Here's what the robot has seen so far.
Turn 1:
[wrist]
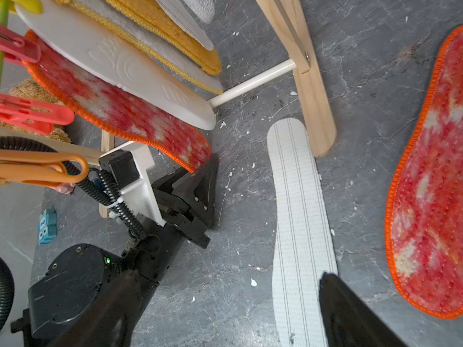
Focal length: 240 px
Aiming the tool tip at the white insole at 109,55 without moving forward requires 0.099 m to the left and 0.064 m up.
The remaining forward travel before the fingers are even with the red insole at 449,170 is 0.120 m.
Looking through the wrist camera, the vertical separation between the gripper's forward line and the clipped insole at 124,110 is 0.024 m up.
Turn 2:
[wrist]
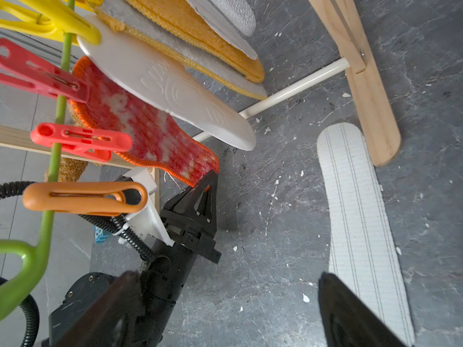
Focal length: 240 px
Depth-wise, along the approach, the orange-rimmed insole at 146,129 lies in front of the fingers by 0.158 m.
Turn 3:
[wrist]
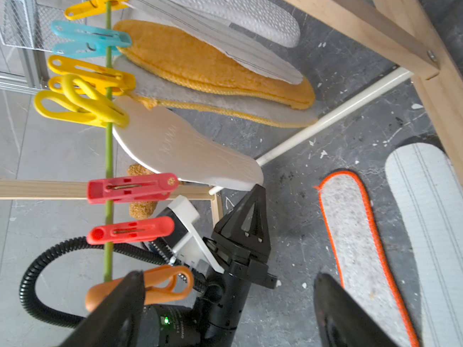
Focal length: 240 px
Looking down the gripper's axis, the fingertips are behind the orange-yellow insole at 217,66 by 0.186 m.
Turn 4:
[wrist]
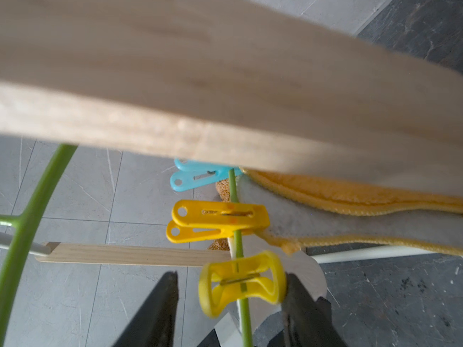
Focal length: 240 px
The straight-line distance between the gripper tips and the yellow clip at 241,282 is 0.019 m.
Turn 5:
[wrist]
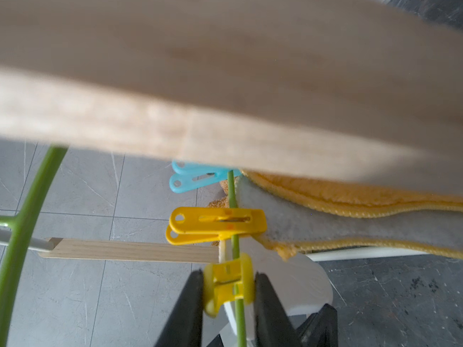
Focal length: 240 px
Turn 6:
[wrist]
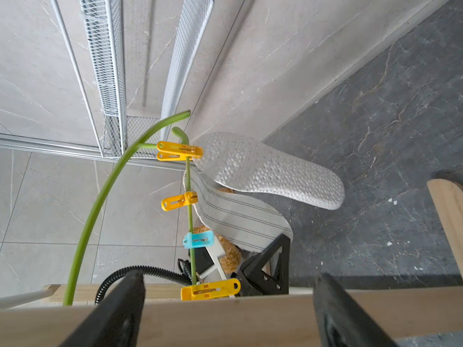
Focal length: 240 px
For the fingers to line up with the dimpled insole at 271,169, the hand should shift 0.051 m to the right.
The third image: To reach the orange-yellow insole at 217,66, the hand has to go left.
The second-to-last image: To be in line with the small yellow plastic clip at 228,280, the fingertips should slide 0.002 m to the left.
